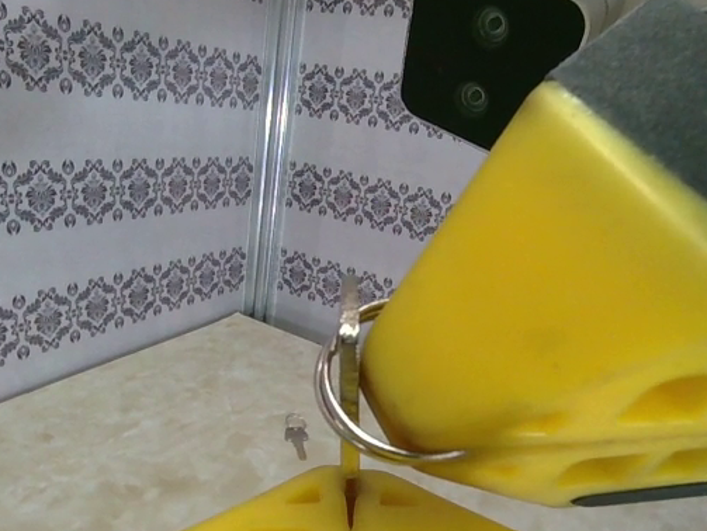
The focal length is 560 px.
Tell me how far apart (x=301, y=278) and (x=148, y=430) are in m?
0.371

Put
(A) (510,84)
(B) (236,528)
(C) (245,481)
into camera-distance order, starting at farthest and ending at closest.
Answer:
(C) (245,481)
(A) (510,84)
(B) (236,528)

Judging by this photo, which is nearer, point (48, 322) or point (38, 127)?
point (38, 127)

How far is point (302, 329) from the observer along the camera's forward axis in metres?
0.864

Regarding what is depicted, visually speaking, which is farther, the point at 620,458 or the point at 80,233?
the point at 80,233

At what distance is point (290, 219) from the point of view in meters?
0.842

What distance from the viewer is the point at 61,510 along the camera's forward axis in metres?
0.418

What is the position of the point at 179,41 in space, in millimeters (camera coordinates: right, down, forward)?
(-201, -258, 648)

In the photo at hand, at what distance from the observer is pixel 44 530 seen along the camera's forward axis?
39.7cm

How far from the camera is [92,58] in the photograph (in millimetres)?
562

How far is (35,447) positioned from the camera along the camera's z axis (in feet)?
1.591

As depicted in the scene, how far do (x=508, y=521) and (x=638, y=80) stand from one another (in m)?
0.499

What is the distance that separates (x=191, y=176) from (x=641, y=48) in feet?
2.295

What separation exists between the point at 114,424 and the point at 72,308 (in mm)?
150

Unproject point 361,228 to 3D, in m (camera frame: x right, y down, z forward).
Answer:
(0.012, -0.052, 0.786)

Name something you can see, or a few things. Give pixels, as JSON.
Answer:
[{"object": "key", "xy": [349, 357]}]

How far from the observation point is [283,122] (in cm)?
80.2

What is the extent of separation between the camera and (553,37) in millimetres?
123
